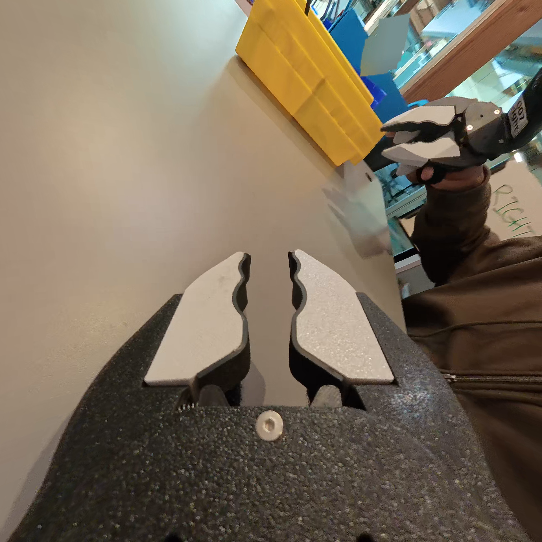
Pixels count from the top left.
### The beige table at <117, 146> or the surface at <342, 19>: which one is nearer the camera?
beige table at <117, 146>

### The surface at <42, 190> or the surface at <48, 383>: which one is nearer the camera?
surface at <48, 383>

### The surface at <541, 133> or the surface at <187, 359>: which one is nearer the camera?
surface at <187, 359>

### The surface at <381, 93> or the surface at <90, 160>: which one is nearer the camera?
surface at <90, 160>

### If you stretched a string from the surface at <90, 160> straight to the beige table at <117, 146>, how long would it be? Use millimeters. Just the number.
26

